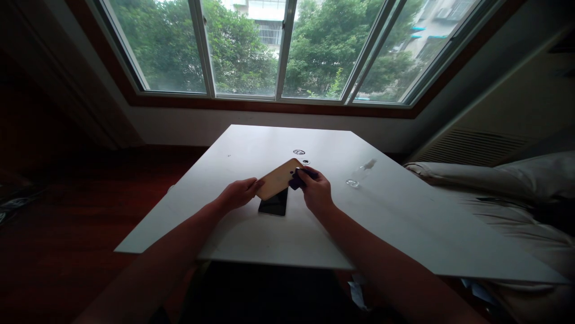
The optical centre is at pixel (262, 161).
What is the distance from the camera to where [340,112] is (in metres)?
1.775

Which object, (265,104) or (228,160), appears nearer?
(228,160)

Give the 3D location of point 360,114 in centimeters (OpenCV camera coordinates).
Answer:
(125.0, -79.6, 178.6)

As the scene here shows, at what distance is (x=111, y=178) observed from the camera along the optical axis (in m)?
1.615

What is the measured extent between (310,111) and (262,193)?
1.722 metres

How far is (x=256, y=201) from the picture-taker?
408 mm

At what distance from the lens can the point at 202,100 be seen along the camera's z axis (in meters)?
1.531

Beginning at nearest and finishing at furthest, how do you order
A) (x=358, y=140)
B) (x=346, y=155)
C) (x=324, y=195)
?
(x=324, y=195) → (x=346, y=155) → (x=358, y=140)

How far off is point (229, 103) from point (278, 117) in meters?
0.601

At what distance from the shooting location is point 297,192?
0.447 meters

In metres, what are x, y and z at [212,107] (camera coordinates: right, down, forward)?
(-0.572, -0.806, 1.586)

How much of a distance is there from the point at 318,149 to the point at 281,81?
108.2 cm

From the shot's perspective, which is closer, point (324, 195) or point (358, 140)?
point (324, 195)

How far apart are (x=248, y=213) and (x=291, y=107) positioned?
5.442ft

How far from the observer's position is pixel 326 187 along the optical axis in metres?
0.341

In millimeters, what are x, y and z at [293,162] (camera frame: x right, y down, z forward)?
(83, 6, 381)

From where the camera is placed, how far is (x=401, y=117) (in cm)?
181.8

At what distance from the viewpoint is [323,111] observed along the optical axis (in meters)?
1.754

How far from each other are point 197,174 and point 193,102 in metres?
1.478

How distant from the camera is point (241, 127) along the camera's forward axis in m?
1.034

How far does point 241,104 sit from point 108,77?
1.259 meters

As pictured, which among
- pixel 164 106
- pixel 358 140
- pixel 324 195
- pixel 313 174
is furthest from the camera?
pixel 164 106

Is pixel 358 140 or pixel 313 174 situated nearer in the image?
pixel 313 174
